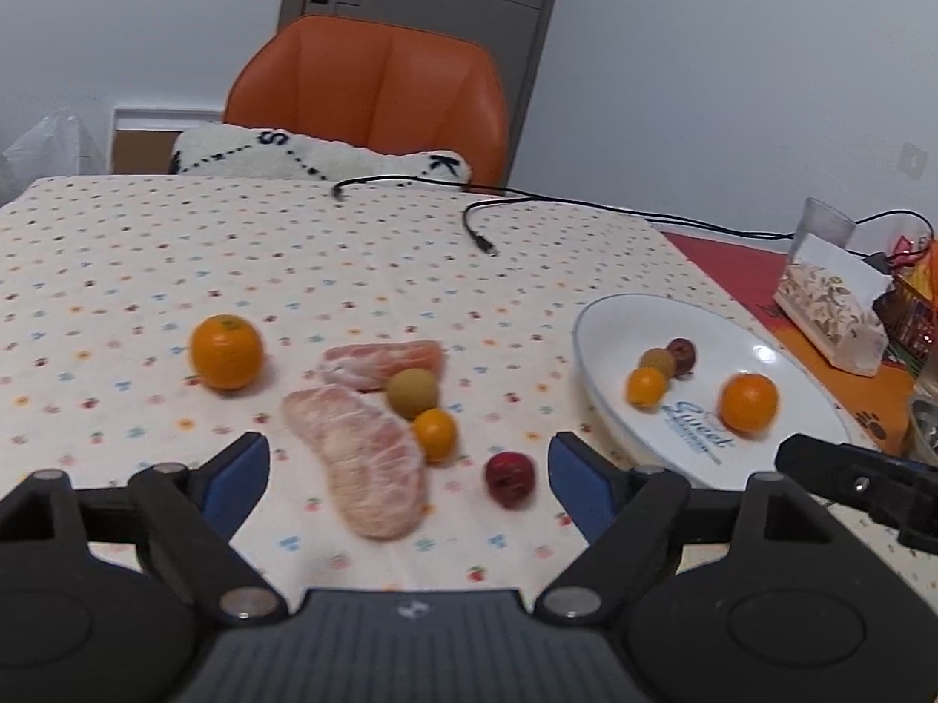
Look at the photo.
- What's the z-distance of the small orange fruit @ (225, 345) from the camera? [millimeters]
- approximately 255 mm
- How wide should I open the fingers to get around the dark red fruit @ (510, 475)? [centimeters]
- approximately 2.2 cm
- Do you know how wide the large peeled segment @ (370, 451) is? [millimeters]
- approximately 41 mm
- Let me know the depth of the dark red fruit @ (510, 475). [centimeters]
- approximately 23.4 cm
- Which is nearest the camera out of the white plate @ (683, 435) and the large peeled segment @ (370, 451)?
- the large peeled segment
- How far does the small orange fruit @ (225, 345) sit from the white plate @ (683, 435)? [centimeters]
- approximately 26.4 cm
